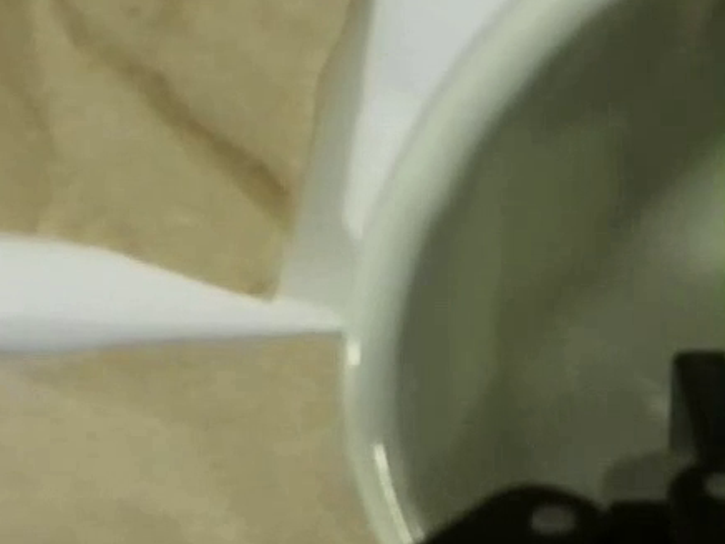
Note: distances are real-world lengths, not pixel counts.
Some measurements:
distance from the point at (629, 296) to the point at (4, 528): 12.3 cm
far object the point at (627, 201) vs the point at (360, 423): the point at (627, 201)
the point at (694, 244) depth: 18.1 cm
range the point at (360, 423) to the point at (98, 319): 7.7 cm
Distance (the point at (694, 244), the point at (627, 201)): 1.4 cm
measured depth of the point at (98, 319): 20.5 cm
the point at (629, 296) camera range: 18.3 cm
